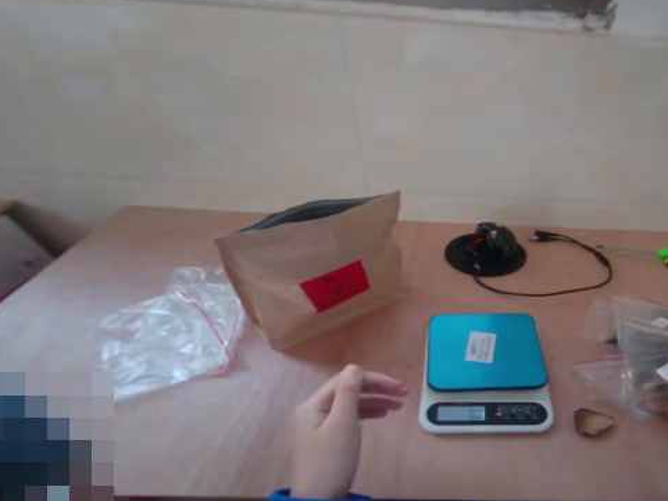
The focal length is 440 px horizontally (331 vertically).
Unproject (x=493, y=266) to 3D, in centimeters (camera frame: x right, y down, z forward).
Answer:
(22.9, 3.1, 61.5)

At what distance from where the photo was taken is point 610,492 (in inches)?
13.19

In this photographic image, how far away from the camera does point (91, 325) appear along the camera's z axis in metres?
0.632

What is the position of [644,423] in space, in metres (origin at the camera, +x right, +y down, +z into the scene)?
(0.305, 0.237, 0.368)

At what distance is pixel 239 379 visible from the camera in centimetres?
53.5

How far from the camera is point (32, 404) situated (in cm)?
53.0

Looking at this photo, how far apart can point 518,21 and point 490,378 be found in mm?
535

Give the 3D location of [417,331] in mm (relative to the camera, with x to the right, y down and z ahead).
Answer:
(101, 133, 537)

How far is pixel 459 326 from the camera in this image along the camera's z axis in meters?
0.498

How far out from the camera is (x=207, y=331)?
58.6 centimetres

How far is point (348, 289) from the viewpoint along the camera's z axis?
1.632ft

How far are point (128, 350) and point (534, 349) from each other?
0.447 metres

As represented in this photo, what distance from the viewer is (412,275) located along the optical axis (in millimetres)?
641

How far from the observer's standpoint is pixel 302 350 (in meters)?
0.551

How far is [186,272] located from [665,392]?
0.618m

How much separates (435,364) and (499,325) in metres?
0.096

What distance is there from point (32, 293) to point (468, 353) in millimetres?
549
